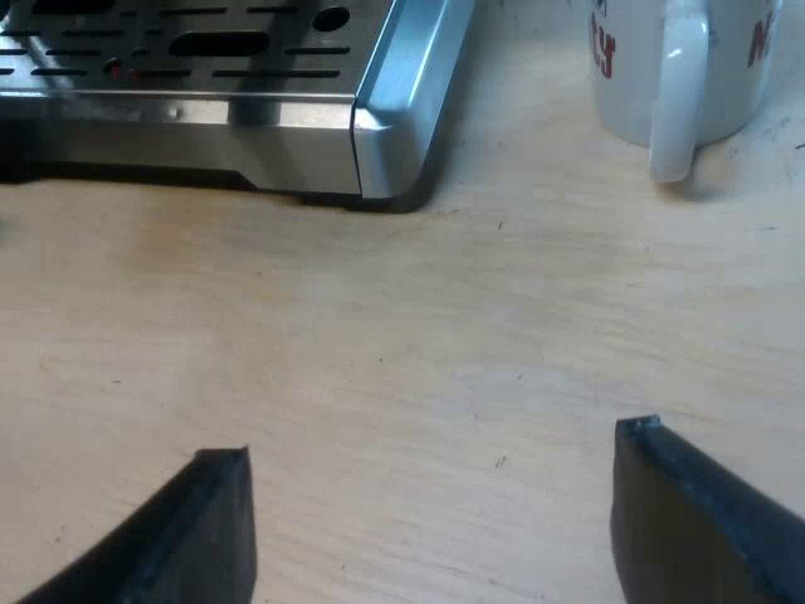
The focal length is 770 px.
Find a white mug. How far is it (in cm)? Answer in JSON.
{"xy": [681, 76], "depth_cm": 29.3}
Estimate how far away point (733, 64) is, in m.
0.324
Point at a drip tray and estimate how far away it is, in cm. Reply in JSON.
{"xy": [306, 95], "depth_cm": 35.2}
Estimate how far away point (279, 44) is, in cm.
37.7
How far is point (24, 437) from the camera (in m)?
0.349
